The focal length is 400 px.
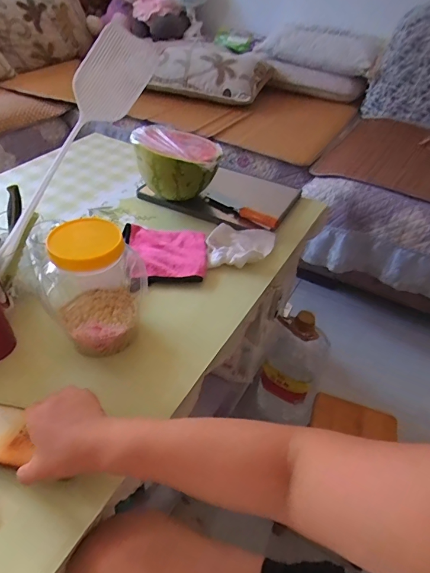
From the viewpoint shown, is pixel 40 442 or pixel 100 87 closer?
pixel 40 442

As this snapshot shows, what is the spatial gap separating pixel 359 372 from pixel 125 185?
2.866ft

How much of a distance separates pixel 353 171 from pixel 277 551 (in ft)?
5.213

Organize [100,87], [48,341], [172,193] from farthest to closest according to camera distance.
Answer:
[172,193], [48,341], [100,87]

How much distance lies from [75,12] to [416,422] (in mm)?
2468

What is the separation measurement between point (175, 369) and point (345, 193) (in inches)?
32.75

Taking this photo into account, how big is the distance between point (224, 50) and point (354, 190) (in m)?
1.301

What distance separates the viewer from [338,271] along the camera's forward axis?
129.1cm

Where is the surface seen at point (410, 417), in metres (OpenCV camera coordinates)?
(0.570, 0.382, 1.163)

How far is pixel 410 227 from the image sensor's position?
1.153m

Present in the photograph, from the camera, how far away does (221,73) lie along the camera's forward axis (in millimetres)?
1550

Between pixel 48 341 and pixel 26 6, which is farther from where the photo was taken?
pixel 26 6

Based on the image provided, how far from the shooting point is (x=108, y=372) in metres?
0.599

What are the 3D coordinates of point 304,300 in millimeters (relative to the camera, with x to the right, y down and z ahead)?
(331, 52, 1478)

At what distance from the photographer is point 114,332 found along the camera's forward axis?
0.566 m

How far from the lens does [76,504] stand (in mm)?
452

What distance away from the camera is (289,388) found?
0.979m

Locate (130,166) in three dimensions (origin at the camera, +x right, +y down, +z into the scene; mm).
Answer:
(-230, -325, 1078)

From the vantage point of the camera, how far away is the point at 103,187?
38.98 inches

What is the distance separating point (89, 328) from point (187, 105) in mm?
1567

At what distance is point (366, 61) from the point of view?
1483 millimetres

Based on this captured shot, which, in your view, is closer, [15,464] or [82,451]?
[82,451]

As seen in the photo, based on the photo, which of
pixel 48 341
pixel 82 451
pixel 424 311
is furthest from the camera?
pixel 424 311
